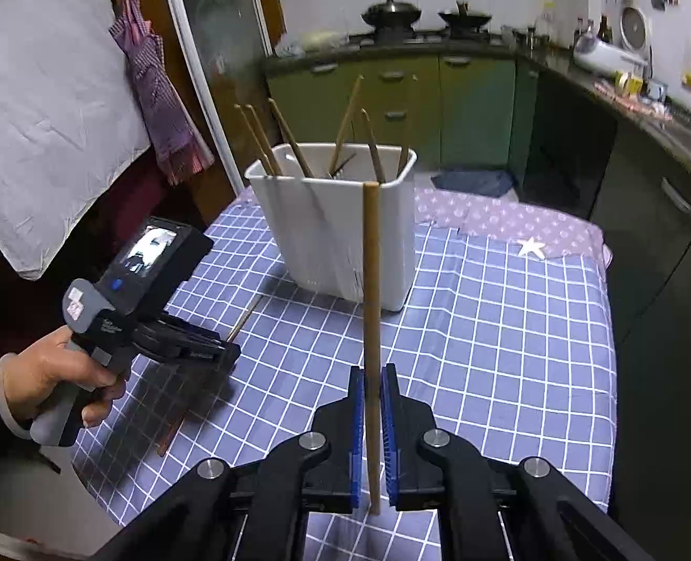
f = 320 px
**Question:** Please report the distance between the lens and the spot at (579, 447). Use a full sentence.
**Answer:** In this image, the depth of the spot at (579, 447) is roughly 7.9 in.

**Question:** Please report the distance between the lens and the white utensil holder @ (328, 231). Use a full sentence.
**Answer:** In this image, the depth of the white utensil holder @ (328, 231) is roughly 11.0 in.

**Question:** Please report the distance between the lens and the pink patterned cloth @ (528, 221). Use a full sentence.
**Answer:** In this image, the depth of the pink patterned cloth @ (528, 221) is roughly 15.7 in.

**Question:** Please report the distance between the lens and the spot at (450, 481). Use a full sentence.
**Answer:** In this image, the depth of the spot at (450, 481) is roughly 2.3 in.

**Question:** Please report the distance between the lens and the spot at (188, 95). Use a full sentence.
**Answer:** In this image, the depth of the spot at (188, 95) is roughly 39.4 in.

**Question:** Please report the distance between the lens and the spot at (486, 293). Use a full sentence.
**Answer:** In this image, the depth of the spot at (486, 293) is roughly 13.0 in.

